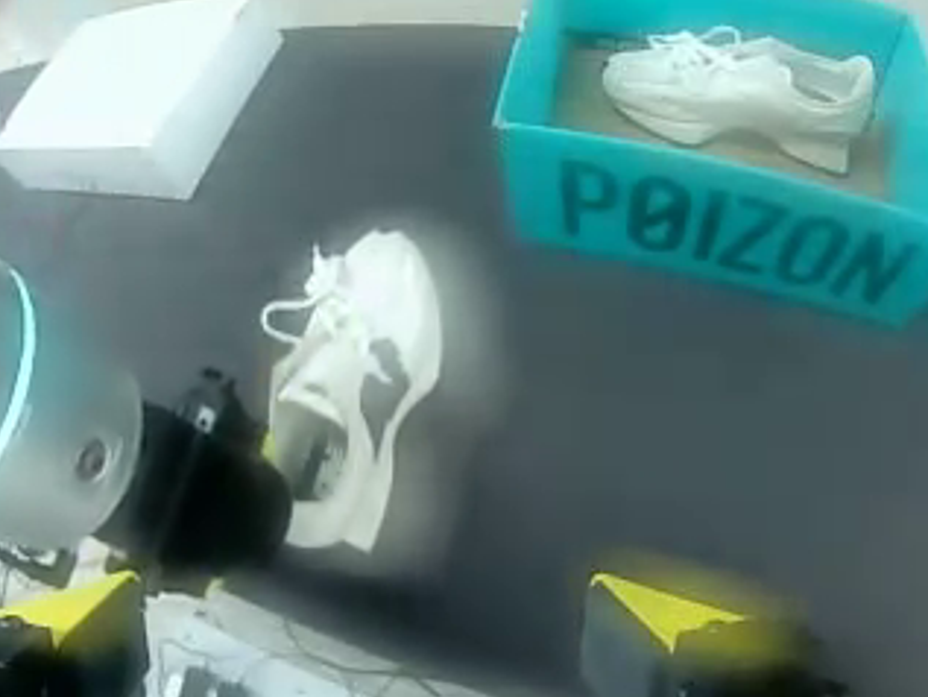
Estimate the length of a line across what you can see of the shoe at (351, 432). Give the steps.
Actual size ≈ 25.9 cm
Endpoints: (351, 247), (351, 546)
Size in pixels = 546 − 247 = 299 px
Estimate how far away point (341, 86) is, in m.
0.716
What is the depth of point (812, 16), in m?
0.433
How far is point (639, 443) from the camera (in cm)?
46.9
